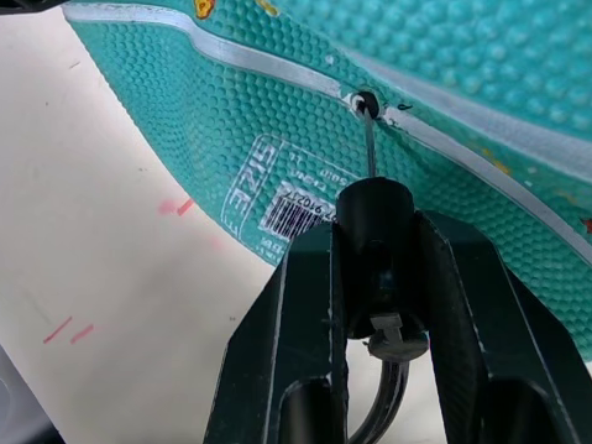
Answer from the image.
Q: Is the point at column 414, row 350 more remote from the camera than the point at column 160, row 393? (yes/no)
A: no
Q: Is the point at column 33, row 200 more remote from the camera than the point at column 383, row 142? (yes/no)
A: yes
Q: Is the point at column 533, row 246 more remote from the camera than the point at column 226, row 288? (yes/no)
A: no
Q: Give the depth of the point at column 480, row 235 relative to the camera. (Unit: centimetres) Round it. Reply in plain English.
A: Close to 8 cm.
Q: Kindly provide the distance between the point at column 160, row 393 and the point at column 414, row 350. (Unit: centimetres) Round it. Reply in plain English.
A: Straight line: 18 cm.
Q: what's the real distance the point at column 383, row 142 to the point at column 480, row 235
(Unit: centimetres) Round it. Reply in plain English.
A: Somewhere around 4 cm.
